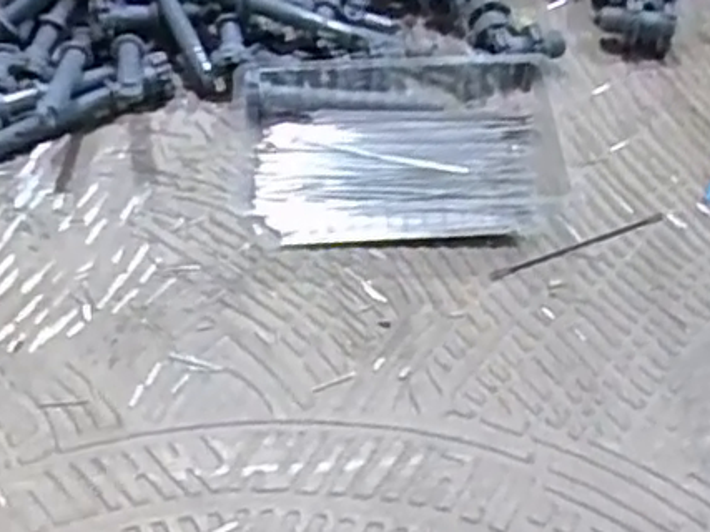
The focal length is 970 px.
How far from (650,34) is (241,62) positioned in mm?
205

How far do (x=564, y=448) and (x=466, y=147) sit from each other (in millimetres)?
158

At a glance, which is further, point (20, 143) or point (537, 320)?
point (20, 143)

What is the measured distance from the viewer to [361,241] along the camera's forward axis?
1.378 feet

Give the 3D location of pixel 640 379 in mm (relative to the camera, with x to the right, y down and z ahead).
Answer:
(109, 44, 370)

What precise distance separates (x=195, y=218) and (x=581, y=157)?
0.178 metres

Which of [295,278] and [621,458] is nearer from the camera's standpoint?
[621,458]

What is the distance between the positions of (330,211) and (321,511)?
0.144 m

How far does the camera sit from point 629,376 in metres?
0.371

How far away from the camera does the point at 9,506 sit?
339mm

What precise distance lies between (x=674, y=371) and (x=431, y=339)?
9.4cm

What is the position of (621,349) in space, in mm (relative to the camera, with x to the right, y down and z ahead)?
(104, 33, 379)

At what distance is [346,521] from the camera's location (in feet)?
1.094

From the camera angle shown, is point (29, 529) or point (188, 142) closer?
point (29, 529)

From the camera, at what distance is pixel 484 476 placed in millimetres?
344

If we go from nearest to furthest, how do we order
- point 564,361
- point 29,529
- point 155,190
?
point 29,529 → point 564,361 → point 155,190

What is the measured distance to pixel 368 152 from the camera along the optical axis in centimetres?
45.2

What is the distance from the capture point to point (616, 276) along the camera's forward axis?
40.4 centimetres

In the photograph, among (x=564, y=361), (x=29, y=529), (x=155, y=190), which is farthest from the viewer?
(x=155, y=190)

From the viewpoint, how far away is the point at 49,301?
397mm

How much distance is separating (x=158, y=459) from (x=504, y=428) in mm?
127

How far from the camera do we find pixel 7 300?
1.303 feet

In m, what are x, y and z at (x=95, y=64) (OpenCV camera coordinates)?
(-0.127, -0.099, 0.474)
